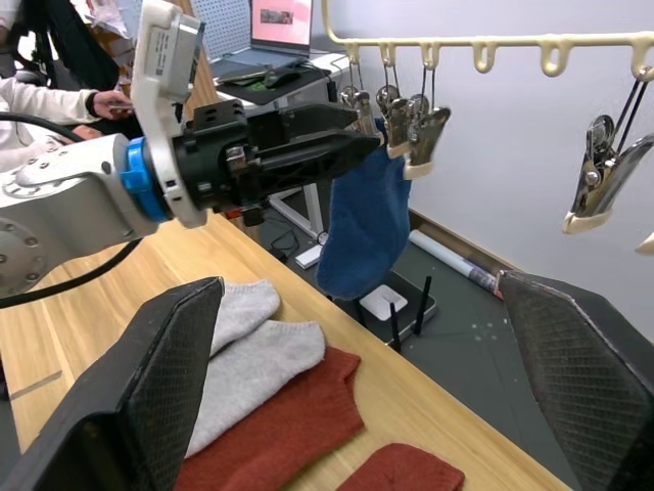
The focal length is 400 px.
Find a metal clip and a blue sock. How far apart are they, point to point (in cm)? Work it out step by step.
Metal clip: pixel (419, 164), depth ≈ 25.6 cm
Blue sock: pixel (369, 209), depth ≈ 34.4 cm
Offset across the image ≈ 3.2 cm
Depth offset = 34.4 − 25.6 = 8.8 cm
Straight-line distance = √(offset across the image² + depth offset²) = √(3.2² + 8.8²) = 9.4 cm
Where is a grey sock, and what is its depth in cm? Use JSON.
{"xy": [248, 372], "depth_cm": 35.6}
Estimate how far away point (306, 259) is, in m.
1.41
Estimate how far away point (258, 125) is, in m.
0.26
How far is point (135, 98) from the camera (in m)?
0.20
